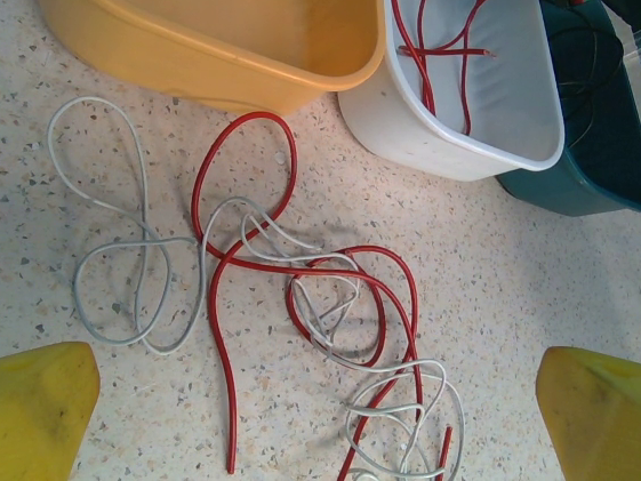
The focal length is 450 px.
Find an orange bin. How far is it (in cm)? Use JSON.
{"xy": [239, 23], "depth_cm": 25.8}
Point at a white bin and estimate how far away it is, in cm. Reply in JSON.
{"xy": [517, 118], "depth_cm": 33.1}
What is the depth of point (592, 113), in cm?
43.6
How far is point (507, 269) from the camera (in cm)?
34.4
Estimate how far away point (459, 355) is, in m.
0.288
